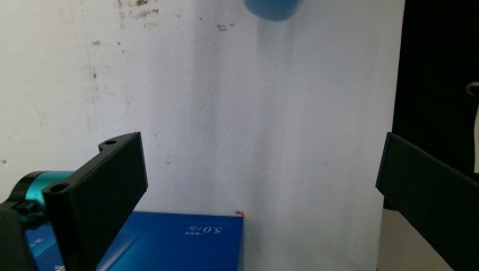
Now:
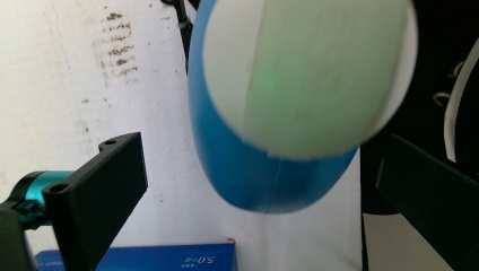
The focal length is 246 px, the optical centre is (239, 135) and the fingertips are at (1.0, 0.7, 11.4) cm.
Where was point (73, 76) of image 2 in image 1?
[86, 13]
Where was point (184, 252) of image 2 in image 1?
[188, 220]
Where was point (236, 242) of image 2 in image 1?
[245, 216]
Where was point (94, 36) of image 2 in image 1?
out of view
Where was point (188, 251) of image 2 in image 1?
[192, 219]
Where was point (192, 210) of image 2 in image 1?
[201, 176]
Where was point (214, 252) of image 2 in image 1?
[221, 223]
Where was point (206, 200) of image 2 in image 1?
[217, 166]
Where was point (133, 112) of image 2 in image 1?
[149, 60]
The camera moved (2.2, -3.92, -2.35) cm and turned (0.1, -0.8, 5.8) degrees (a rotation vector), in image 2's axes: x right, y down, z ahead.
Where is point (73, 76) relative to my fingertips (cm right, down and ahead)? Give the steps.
Same point in image 1: (86, 13)
Lens distortion: small
With the camera's turn undone = (86, 13) rotated by (-0.1, 0.8, -5.8) degrees = (79, 30)
Disparity in y = 30 - 76 = -46 px
Pixels from centre = 30 - 135 = -105 px
Depth = (focal length · move down - pixels from centre · move ahead) / disparity = (246 · (-3.92) - (-105) · (-2.35)) / (-46) = (-964.32 - 246.75) / (-46) = -1211.07 / (-46) = 26.3 cm
Right of the camera ≈ -17.9 cm
Down from the camera ≈ -6.4 cm
From the fingertips = (right, down, depth) - fingertips = (-17.9, -6.4, 26.3) - (1.0, 0.7, 11.4) = (-18.9, -7.1, 14.9) cm
If I closed now, would that point be between the fingertips? no
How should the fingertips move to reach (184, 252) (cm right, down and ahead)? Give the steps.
Same point in image 1: (188, 220)
Lens distortion: small
With the camera's turn undone = (188, 220) rotated by (-0.1, 0.8, -5.8) degrees = (200, 225)
Disparity in y = 225 - 252 = -27 px
Pixels from centre = 225 - 135 = 90 px
Depth = (focal length · move down - pixels from centre · move ahead) / disparity = (246 · (-3.92) - 90 · (-2.35)) / (-27) = (-964.32 - (-211.5)) / (-27) = -752.82 / (-27) = 27.9 cm
Right of the camera = (x - centre x) · depth / focal length = (184 - 239) · 27.9 / 246 = -6.2 cm
Down from the camera = (y - centre y) · depth / focal length = (252 - 135) · 27.9 / 246 = 13.3 cm
From the fingertips = (right, down, depth) - fingertips = (-6.2, 13.3, 27.9) - (1.0, 0.7, 11.4) = (-7.2, 12.6, 16.5) cm
If I closed now, would that point be between the fingertips? no
